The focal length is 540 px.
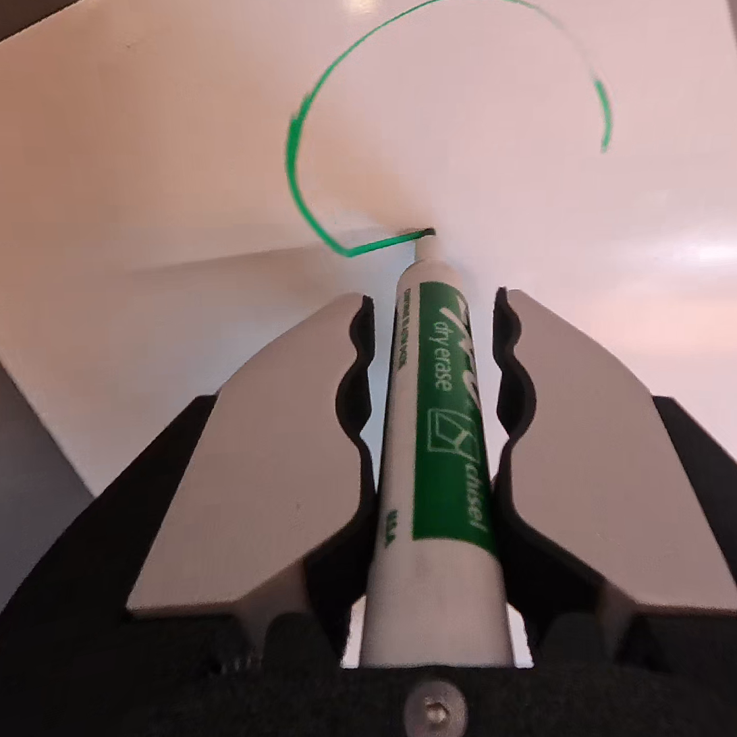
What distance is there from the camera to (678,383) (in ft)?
0.53

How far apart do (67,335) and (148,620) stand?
0.448 feet

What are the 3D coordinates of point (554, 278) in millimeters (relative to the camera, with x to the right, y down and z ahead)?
(57, -28, 154)

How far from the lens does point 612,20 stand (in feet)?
0.42

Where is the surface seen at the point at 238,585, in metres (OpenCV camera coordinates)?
(-0.014, 0.025, 0.069)

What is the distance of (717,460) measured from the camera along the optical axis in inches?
2.99

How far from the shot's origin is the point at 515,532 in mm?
71

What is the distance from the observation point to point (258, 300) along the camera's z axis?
168 millimetres

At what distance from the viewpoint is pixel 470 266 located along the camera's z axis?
0.16m

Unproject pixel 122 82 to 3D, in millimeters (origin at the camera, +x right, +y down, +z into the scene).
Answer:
(-64, -78, 151)

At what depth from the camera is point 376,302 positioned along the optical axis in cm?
16.4

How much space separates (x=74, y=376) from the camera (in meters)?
0.18

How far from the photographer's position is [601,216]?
0.480ft
